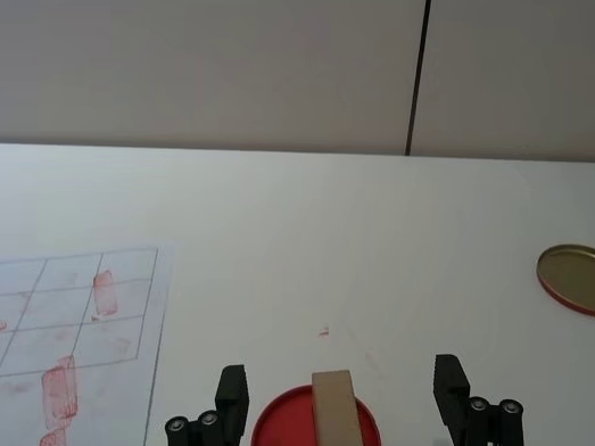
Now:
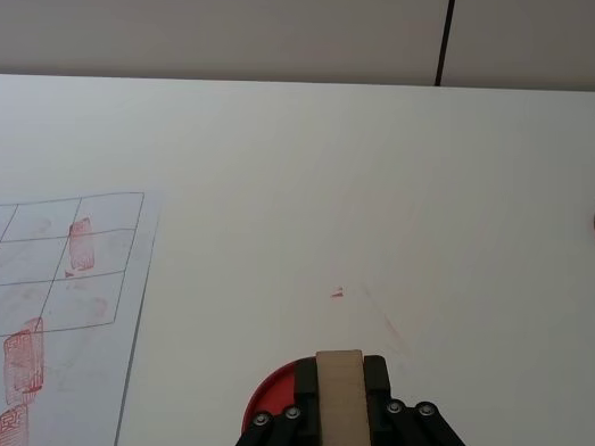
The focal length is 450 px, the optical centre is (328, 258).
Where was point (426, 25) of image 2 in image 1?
[394, 106]
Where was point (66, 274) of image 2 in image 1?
[92, 319]
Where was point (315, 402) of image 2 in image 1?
[312, 412]
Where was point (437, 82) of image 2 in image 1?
[407, 151]
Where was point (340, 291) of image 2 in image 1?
[326, 330]
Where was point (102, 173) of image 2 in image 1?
[122, 231]
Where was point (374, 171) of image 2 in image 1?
[353, 228]
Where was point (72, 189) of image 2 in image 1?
[96, 245]
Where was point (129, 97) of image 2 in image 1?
[142, 164]
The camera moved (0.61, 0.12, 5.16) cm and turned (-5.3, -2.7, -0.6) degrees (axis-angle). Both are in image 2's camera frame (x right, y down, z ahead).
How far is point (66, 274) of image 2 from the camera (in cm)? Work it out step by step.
Same point in image 1: (92, 319)
Lens distortion: small
Without the rotation = (92, 319) rotated by (5.3, 2.7, 0.6) degrees = (120, 274)
Shift in x = 120 - 66 = 54 px
Pixels from centre = 120 - 328 = -208 px
Depth = (focal length * move right - pixels from centre * move ahead) / shift = (450 * 0.61 - (-208) * 5.16) / 54 = (274.5 - (-1073.28)) / 54 = 1347.78 / 54 = 25.0 cm
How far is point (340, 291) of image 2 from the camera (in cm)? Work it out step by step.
Same point in image 1: (326, 330)
Lens distortion: small
Without the rotation = (326, 330) rotated by (5.3, 2.7, 0.6) degrees = (347, 288)
Shift in x = 347 - 340 = 7 px, too small to triangulate
Estimated depth ~ 24.0 cm
